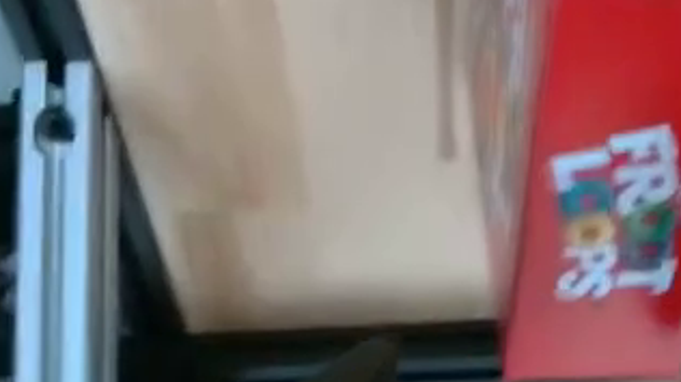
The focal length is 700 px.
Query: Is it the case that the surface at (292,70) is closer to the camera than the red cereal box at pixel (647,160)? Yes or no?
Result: No
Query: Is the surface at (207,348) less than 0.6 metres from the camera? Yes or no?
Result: Yes
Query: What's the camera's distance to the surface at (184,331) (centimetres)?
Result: ~28.9 centimetres
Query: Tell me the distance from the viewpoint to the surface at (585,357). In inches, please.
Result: ~4.3 inches
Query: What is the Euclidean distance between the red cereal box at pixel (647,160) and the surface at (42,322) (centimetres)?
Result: ~18.6 centimetres
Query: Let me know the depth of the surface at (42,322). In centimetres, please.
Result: ~21.8 centimetres
